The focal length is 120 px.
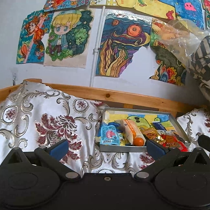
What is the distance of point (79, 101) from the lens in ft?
1.530

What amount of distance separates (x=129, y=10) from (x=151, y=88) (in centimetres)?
46.0

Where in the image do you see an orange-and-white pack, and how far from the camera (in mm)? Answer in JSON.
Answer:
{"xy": [131, 129], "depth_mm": 400}

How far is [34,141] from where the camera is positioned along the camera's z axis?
28.5cm

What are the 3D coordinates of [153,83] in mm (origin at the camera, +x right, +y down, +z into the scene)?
(259, -120, 610)

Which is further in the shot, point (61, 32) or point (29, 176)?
point (61, 32)

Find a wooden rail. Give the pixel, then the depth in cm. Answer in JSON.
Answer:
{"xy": [122, 97], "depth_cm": 57.1}

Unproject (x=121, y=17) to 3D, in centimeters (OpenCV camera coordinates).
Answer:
(8.5, -47.1, 52.1)

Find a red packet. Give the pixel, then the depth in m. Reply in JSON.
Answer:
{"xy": [173, 142], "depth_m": 0.358}

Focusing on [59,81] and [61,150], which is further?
[59,81]

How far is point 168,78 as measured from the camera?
59.7 centimetres

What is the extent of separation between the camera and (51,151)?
3.80 inches

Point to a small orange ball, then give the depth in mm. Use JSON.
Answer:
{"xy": [138, 141], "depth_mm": 363}

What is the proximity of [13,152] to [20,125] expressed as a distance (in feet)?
0.928

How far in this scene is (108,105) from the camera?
58.4cm

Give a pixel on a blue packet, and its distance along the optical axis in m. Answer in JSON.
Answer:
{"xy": [110, 135], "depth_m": 0.391}

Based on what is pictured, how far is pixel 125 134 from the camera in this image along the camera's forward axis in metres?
0.409

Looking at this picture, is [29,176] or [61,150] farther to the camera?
[61,150]

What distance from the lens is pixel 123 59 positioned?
23.07 inches

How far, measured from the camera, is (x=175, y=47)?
1.453 ft

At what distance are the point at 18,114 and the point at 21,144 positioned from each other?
0.332ft

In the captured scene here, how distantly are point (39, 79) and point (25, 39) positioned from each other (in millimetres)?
314

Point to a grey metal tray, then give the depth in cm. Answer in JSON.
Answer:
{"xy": [122, 148], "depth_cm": 36.7}
